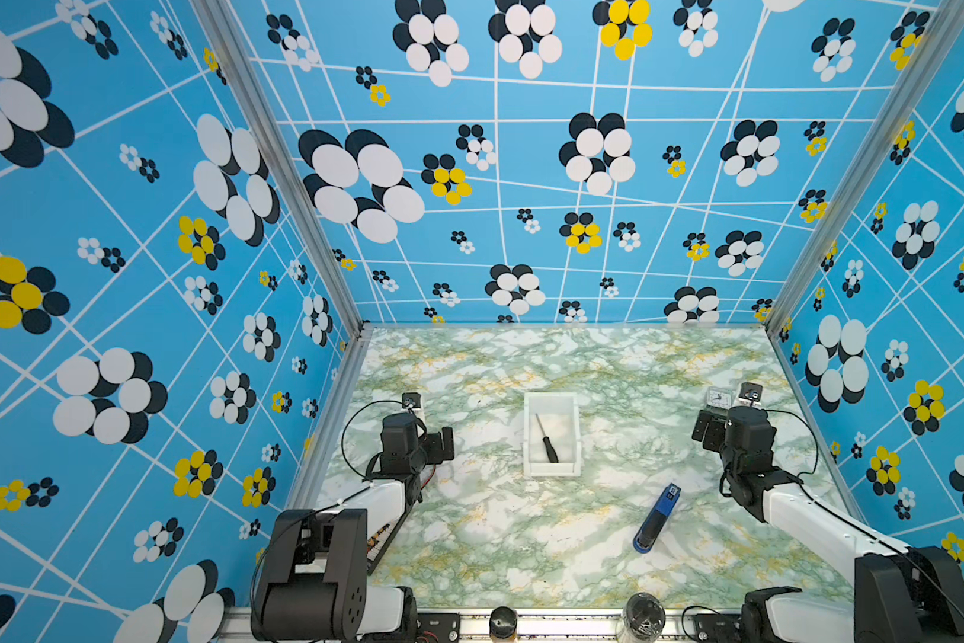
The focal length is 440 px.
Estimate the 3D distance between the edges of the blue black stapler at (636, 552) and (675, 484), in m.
0.154
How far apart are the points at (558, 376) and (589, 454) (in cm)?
23.2
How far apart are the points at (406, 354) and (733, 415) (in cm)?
81.9
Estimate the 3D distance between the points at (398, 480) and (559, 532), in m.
0.365
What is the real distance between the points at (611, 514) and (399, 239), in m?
0.802
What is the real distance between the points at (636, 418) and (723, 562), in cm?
34.3
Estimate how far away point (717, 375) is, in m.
1.116
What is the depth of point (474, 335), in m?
1.212
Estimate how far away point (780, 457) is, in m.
0.968
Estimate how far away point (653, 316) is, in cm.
126.0
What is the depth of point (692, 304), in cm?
121.0
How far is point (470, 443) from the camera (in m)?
0.999
